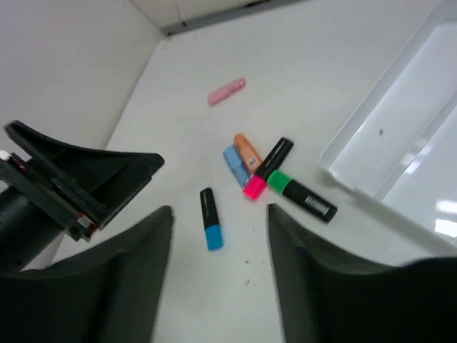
Input: What's the along-axis gap between the gripper tips and the pink marker?
(A) 276 mm
(B) 137 mm
(C) 392 mm
(D) 195 mm
Output: (C) 392 mm
Input: distance from fingertips to the pink cap @ (x=255, y=185)?
(A) 275 mm
(B) 484 mm
Output: (A) 275 mm
Input: So is the white tray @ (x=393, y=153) left of the fingers, or right of them?
(A) left
(B) right
Output: (B) right
Input: How far should the hand move laterally to line up with the pink marker, in millimetres? No need to be exact.
Output: Right by 9 mm.
Input: How much more must the gripper move forward for its fingers to be level with the white tray?
(A) 154 mm
(B) 455 mm
(C) 317 mm
(D) 221 mm
Output: (A) 154 mm
